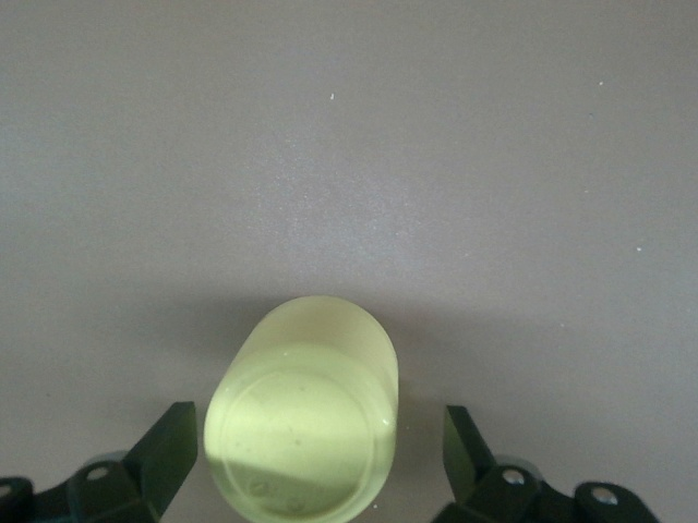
Question: How much space is there between your fingertips and the yellow cup?
A) 15 centimeters B) 5 centimeters C) 9 centimeters D) 3 centimeters
Answer: B

